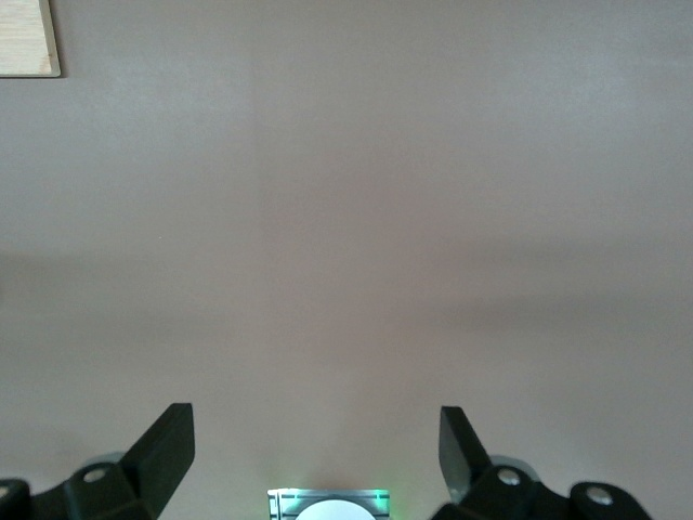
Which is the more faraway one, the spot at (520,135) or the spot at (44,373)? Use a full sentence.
Of the pair the spot at (520,135) and the spot at (44,373), the one farther out is the spot at (44,373).
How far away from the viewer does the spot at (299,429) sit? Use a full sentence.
From the lens, the spot at (299,429) is about 640 mm away.
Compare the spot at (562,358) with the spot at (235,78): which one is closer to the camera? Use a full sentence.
For the spot at (562,358) versus the spot at (235,78), closer to the camera is the spot at (235,78).
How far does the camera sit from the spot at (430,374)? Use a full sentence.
The estimated depth of the spot at (430,374) from the camera is 612 mm.
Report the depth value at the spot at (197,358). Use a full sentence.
The distance from the camera to the spot at (197,358) is 612 mm.
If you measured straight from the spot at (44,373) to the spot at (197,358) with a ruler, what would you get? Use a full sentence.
The direct distance between the spot at (44,373) and the spot at (197,358) works out to 236 mm.
